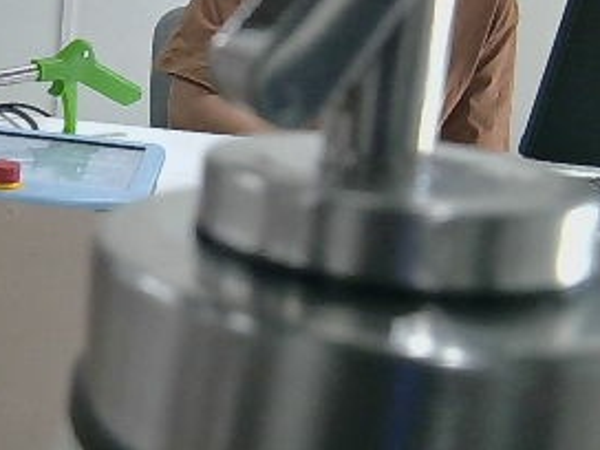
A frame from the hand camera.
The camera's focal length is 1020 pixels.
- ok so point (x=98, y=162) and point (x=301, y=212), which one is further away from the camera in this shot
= point (x=98, y=162)
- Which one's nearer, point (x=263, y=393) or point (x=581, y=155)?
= point (x=263, y=393)
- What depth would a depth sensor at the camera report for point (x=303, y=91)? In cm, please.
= 27.6
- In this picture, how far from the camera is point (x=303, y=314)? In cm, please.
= 22.7
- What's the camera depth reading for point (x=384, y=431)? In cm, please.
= 22.4
